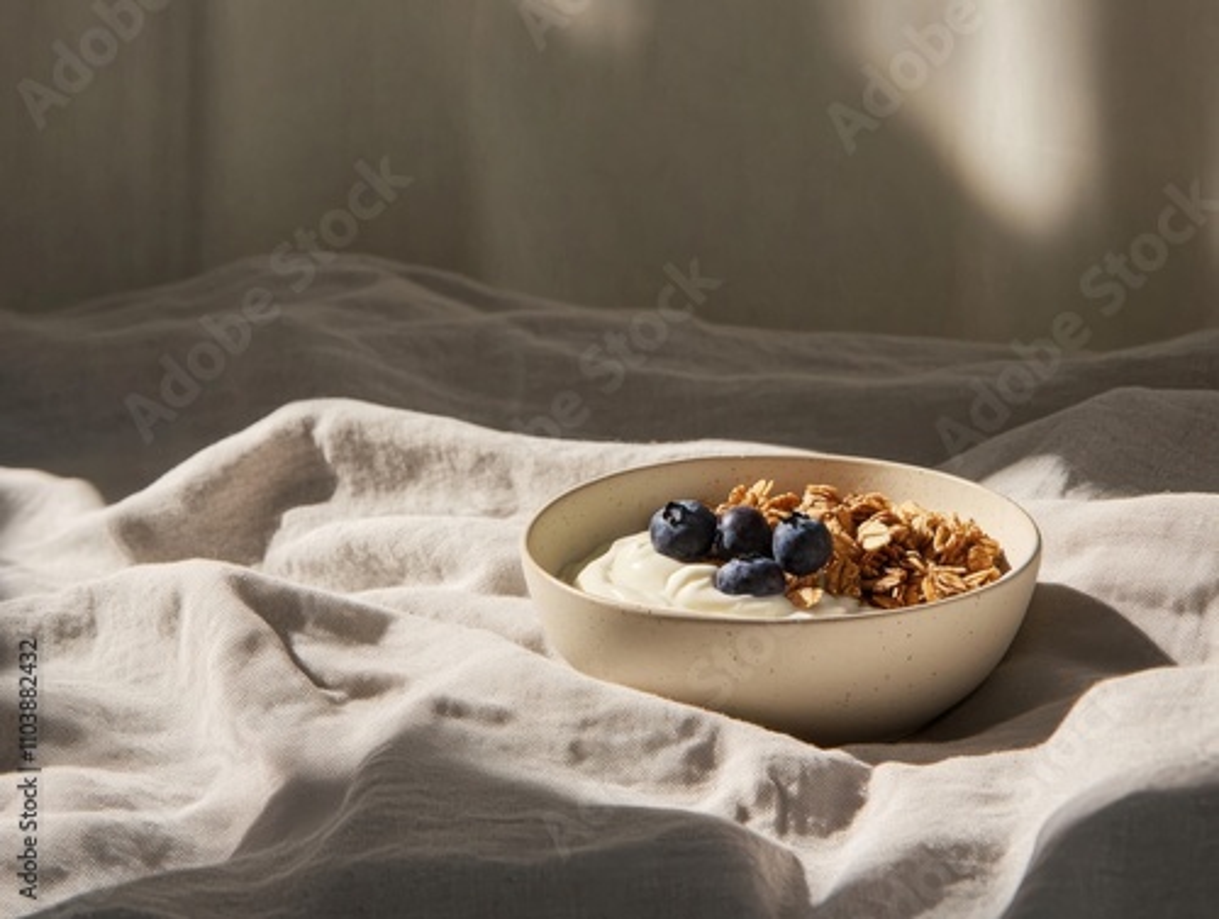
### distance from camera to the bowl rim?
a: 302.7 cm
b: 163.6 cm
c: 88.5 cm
c

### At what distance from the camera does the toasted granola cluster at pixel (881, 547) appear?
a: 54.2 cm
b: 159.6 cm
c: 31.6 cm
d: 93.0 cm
d

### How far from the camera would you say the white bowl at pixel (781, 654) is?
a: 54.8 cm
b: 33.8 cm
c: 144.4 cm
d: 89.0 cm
d

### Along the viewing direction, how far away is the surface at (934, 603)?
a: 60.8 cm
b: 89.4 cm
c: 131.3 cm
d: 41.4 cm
b

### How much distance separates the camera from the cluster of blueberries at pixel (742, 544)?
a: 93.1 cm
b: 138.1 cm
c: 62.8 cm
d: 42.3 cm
a

